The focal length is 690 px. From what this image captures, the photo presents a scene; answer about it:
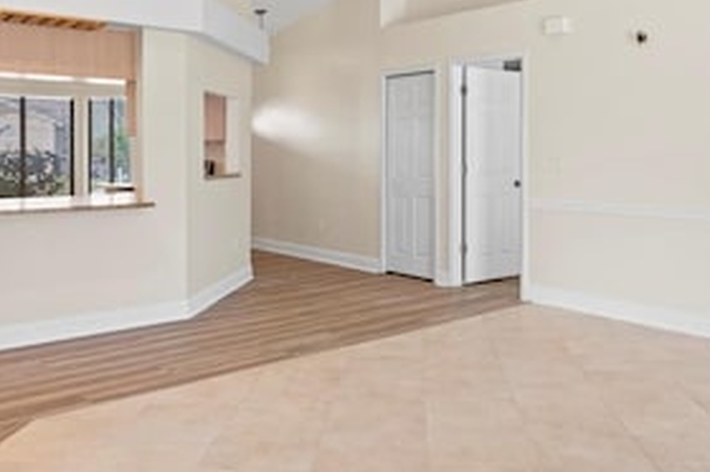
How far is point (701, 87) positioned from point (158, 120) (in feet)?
12.8

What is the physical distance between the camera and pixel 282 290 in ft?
21.3

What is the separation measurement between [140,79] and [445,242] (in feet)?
10.4

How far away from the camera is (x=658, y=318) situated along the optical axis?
5.06 metres

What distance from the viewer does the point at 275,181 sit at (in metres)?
8.79

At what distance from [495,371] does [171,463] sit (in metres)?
1.95

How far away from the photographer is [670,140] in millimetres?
4888

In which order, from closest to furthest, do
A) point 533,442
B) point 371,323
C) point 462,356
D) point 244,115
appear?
point 533,442
point 462,356
point 371,323
point 244,115

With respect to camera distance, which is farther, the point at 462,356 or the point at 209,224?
the point at 209,224

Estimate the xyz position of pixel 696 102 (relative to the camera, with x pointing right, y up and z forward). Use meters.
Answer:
(2.42, 0.96, 4.72)

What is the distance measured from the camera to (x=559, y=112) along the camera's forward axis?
554 centimetres

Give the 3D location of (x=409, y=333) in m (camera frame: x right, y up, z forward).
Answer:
(0.40, -0.66, 4.95)

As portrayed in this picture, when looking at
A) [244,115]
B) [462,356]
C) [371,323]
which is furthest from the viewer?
[244,115]

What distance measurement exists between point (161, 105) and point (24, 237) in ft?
4.23

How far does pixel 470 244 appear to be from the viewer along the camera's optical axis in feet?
21.9

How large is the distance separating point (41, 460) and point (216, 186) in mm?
3326

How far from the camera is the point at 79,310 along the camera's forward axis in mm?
4940

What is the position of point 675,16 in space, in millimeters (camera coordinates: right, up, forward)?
(2315, 1591, 4748)

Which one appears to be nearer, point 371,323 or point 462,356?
point 462,356

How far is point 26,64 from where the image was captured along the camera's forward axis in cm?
479

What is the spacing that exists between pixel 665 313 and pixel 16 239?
14.9ft

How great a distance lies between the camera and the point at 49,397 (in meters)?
3.78

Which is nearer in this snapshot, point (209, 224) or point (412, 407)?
point (412, 407)
